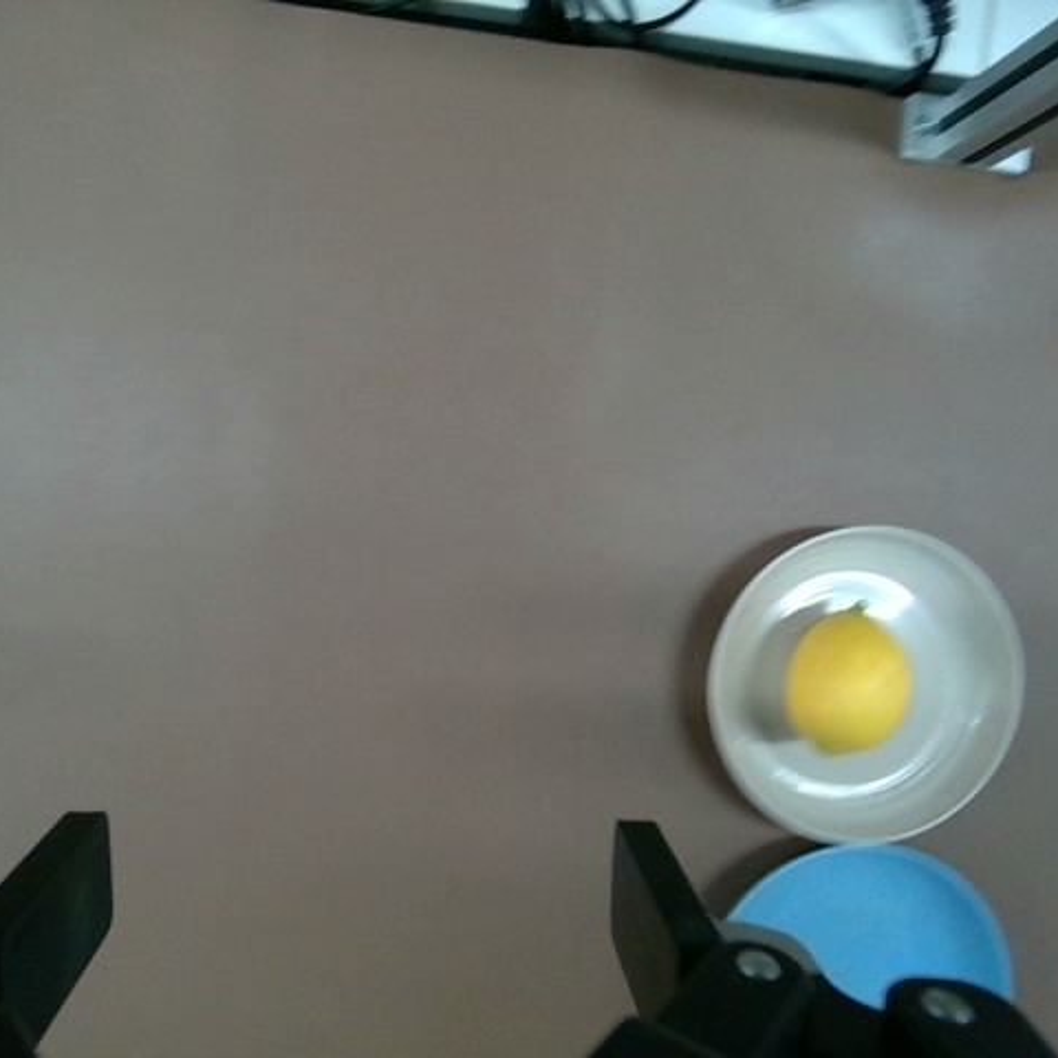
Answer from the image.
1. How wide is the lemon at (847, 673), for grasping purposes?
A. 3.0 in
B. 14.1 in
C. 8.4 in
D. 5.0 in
A
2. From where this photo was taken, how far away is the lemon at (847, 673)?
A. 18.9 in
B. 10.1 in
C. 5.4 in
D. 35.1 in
A
